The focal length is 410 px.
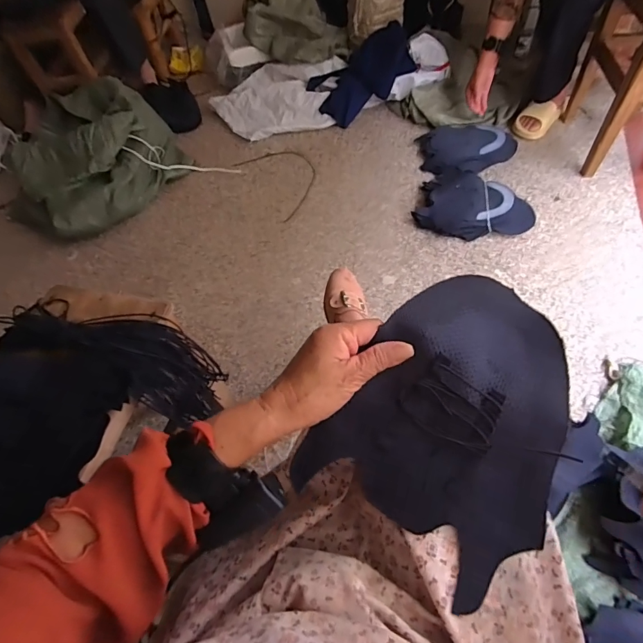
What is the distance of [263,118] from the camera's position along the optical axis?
1.472 m

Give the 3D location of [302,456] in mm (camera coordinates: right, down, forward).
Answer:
(-15, 109, 327)

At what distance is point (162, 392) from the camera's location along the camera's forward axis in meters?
0.564

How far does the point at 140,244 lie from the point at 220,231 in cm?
24.5

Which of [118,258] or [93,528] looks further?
[118,258]

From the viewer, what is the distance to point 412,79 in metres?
1.390

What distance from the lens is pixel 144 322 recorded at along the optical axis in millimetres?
569

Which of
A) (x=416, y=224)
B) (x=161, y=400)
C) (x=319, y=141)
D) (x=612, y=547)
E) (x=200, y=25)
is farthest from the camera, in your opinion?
(x=200, y=25)

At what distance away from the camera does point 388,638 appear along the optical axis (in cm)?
26.3

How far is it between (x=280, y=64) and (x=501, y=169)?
922 millimetres

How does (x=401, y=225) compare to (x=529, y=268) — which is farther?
(x=401, y=225)

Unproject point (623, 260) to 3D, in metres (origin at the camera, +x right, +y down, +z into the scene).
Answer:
(0.766, -0.156, 1.030)

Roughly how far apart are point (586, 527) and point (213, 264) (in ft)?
3.437

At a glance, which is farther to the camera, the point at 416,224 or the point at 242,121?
the point at 242,121

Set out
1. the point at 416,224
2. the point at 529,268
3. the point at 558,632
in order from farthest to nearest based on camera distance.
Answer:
the point at 416,224
the point at 529,268
the point at 558,632

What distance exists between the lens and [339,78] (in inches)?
57.55

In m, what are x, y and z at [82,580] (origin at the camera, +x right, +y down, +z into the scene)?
(-0.158, 0.171, 0.269)

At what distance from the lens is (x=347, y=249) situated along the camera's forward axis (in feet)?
3.751

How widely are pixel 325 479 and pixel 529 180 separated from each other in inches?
46.69

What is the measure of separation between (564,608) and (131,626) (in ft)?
1.074

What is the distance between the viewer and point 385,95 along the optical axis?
1.402 meters

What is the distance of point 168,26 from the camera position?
1.757m

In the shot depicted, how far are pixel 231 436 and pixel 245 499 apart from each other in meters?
0.057
